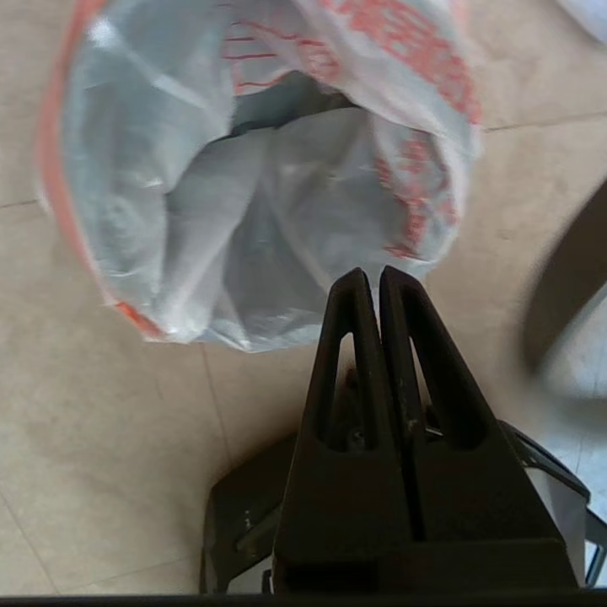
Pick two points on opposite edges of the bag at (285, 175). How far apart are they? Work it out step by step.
Actual size ≈ 25.5 cm
Edges: (40, 175), (469, 175)
Apparent size = 469 − 40 = 429 px
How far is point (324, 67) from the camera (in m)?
0.34
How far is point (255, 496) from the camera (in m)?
0.70
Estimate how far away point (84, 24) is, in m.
0.27
